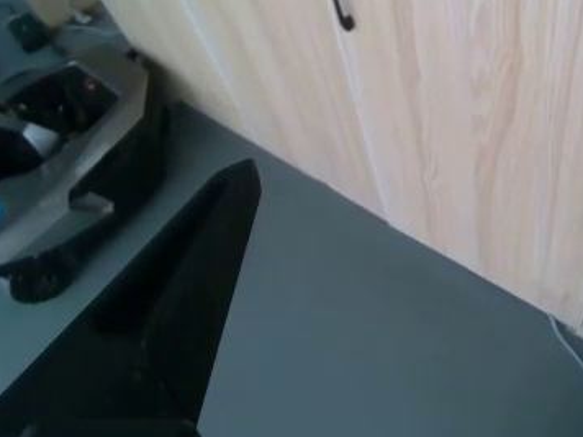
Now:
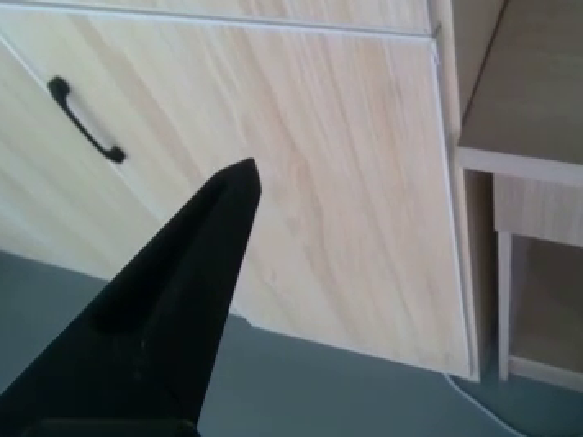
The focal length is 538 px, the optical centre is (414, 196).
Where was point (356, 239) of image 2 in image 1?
[533, 149]
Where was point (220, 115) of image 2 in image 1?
out of view
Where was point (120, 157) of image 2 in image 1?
[350, 26]
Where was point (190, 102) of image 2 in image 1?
out of view
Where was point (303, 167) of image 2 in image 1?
[516, 63]
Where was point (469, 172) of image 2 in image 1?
out of view
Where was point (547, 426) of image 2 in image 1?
out of view
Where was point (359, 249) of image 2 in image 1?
[531, 160]
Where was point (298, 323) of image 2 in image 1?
[435, 229]
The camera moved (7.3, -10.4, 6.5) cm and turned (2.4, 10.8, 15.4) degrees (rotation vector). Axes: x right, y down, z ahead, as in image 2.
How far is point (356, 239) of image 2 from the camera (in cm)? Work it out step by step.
Same point in image 1: (533, 149)
Lens distortion: small
Corrected for the turn = (533, 149) rotated by (-2.4, -10.8, -15.4) degrees = (417, 156)
Disparity in y = 156 - 239 = -83 px
Pixels from centre = 156 - 196 = -40 px
Depth = (focal length · move down - pixels from centre · move ahead) / disparity = (538 · (-10.4) - (-40) · 6.5) / (-83) = (-5595.2 - (-260)) / (-83) = -5335.2 / (-83) = 64.3 cm
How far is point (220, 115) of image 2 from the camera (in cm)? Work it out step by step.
Same point in image 1: out of view, so can't triangulate
Depth ≈ 51.4 cm
